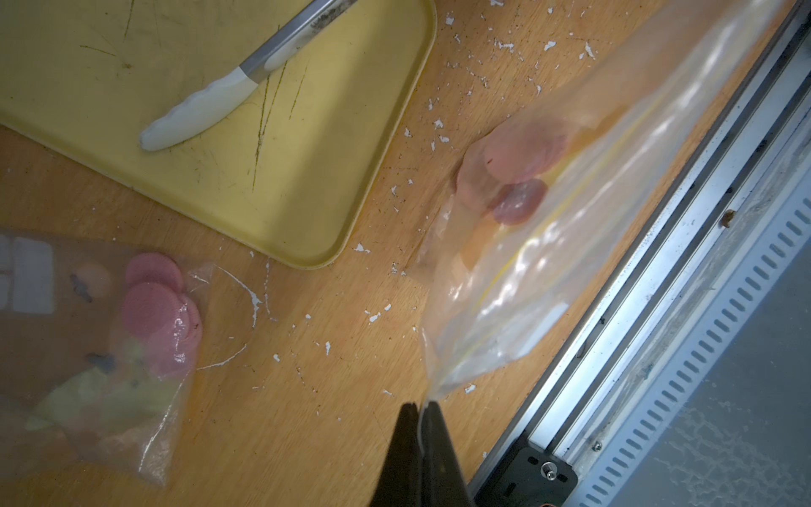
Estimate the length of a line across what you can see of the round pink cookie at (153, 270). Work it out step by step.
Actual size ~ 4.4 cm
Opposite edges: (126, 267), (182, 274)
Size in pixels = sqrt((182 - 126)**2 + (274 - 267)**2) = 56 px
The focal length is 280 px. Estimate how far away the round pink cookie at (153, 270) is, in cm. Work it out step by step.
Distance = focal length * actual size / size in pixels = 280 * 4.4 / 56 = 22.0 cm
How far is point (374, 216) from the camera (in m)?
0.23
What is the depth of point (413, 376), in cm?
25.9
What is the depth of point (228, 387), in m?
0.25
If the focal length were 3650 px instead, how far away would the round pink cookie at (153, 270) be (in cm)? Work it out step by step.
Distance = focal length * actual size / size in pixels = 3650 * 4.4 / 56 = 286.8 cm
